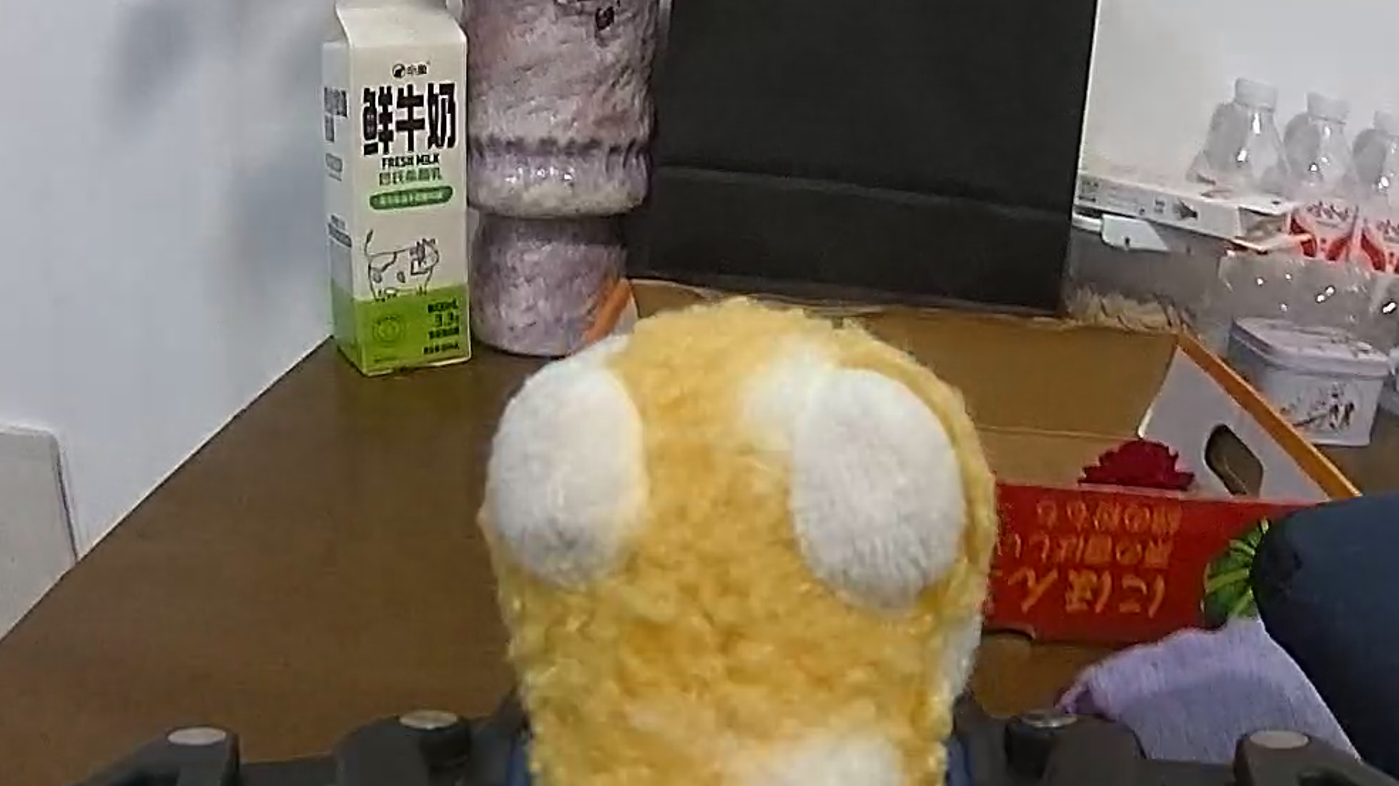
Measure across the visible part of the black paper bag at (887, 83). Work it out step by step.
Physical size ≈ 26.2 cm
Opposite edges: (656, 57), (1087, 106)
Size in pixels = √((1087 − 656)² + (106 − 57)²) = 434 px
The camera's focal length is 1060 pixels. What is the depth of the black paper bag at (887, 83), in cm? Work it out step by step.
Distance = focal length × physical size ÷ size in pixels = 1060 × 26.2 ÷ 434 = 64.0 cm
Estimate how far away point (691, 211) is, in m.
0.644
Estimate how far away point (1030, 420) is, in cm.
61.5
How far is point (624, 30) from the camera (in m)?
0.610
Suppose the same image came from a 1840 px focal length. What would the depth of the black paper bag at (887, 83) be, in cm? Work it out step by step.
Distance = focal length × physical size ÷ size in pixels = 1840 × 26.2 ÷ 434 = 111.1 cm
